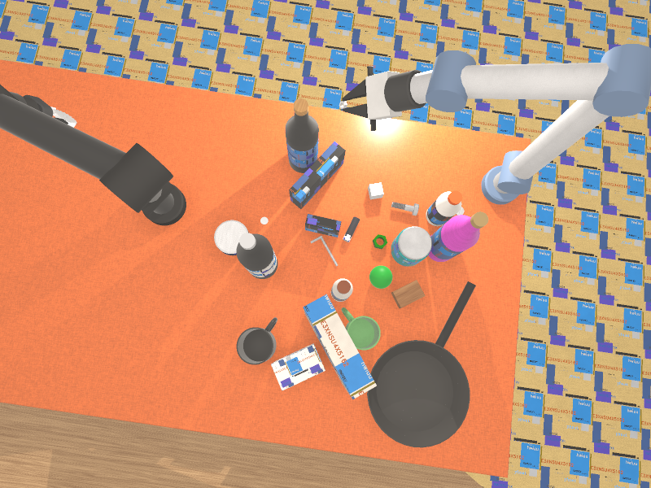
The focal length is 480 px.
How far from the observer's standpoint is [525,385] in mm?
1969

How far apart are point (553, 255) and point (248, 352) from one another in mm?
1494

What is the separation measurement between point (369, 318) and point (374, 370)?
131mm

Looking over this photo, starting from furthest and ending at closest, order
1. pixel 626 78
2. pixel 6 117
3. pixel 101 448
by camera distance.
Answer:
1. pixel 101 448
2. pixel 6 117
3. pixel 626 78

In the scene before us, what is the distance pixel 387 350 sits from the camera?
113.6 cm

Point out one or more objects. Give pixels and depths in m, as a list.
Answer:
- block (408, 294): 1.180 m
- box (322, 225): 1.166 m

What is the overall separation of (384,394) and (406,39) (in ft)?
5.664

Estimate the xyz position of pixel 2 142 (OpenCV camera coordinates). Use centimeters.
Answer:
(-83.7, -26.2, 125.1)

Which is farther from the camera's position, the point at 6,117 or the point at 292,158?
the point at 292,158

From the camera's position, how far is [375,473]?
4.178 feet

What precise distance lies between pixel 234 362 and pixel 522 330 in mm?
1343

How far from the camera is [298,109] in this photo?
0.970 metres

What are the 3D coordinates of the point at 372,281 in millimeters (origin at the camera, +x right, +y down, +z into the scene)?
(113, 92, 1172)

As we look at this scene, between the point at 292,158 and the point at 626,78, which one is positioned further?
the point at 292,158

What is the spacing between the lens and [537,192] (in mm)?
2128

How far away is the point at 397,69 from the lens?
87.41 inches

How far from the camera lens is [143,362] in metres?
1.158

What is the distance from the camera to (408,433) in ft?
3.715
